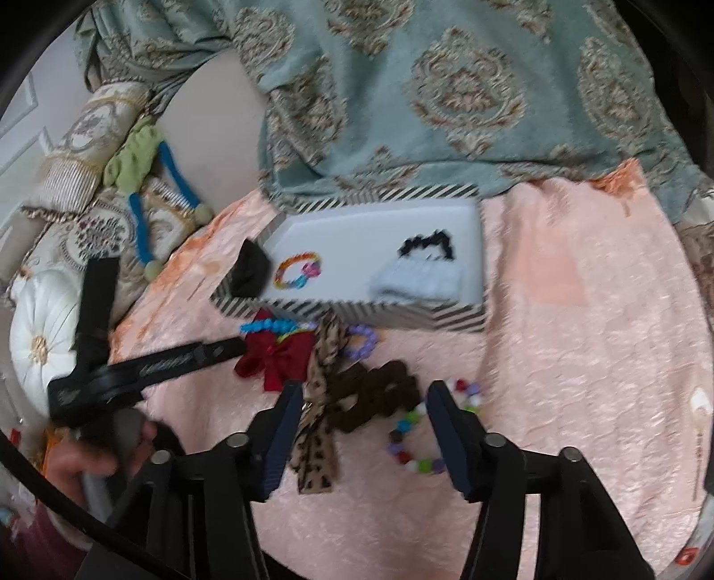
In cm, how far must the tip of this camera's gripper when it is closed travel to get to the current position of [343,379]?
8.6

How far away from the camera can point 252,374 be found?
0.861 ft

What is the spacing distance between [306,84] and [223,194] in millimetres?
472

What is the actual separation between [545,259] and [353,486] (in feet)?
0.949

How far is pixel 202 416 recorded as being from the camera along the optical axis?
10.02 inches

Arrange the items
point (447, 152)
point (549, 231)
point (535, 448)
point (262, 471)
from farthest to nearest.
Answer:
point (447, 152)
point (549, 231)
point (535, 448)
point (262, 471)

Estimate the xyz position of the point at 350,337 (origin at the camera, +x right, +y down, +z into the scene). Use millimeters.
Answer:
(-8, 20, 263)

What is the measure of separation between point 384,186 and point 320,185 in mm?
149

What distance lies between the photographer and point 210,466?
0.200ft

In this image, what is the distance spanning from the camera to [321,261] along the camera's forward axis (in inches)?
14.31

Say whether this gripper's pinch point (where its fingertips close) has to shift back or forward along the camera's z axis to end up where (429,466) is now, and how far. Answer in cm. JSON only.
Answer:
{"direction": "forward", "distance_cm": 3.1}

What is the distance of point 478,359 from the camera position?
20.8 centimetres

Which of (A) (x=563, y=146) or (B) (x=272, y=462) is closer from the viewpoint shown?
(B) (x=272, y=462)

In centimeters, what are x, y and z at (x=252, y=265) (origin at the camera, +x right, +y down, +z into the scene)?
(-14.5, -7.0, 35.0)

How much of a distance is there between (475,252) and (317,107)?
0.455 metres

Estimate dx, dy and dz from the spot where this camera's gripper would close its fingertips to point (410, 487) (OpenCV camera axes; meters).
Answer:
(0.034, 0.079, 0.029)

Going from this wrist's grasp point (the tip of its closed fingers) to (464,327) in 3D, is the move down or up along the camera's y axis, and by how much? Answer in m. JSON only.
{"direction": "up", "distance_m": 0.028}

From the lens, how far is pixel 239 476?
6.4 cm

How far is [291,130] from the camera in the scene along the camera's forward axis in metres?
0.451

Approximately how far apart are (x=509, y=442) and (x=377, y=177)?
482mm

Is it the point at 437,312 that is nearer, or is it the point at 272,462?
the point at 272,462

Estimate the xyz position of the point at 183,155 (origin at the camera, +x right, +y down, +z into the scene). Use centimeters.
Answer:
(-57.8, -53.1, 65.0)

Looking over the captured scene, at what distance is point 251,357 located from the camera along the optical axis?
0.875 feet

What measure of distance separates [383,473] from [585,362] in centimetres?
18.3

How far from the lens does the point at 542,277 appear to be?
0.234 metres

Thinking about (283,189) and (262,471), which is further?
(283,189)

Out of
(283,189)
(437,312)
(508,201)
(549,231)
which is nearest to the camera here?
(437,312)
